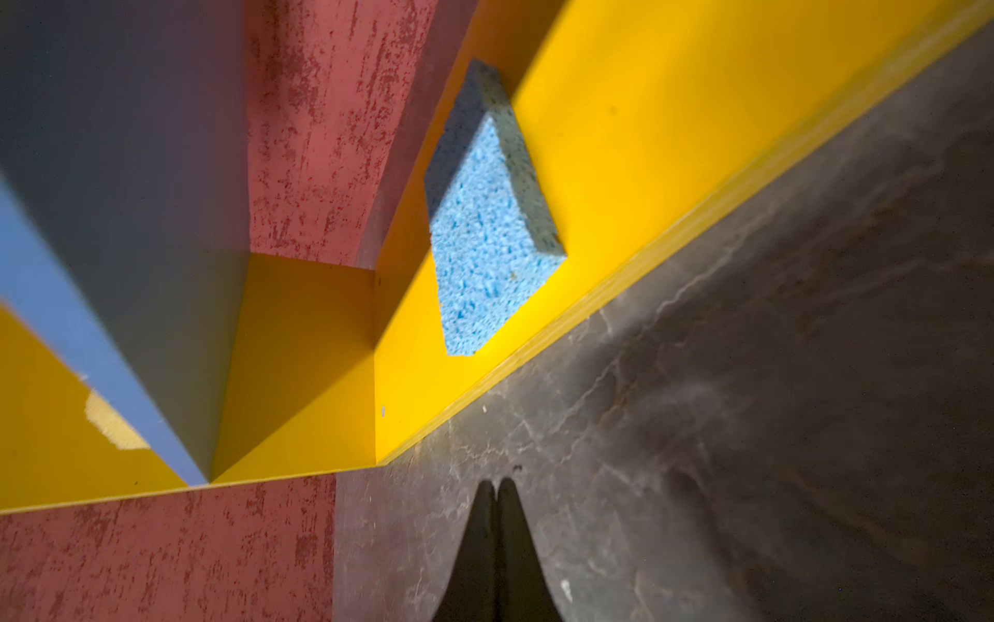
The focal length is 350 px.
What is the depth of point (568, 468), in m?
0.129
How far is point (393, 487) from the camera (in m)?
0.306
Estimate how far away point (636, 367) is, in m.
0.108
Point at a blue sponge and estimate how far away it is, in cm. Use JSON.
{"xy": [498, 253], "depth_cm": 13.4}
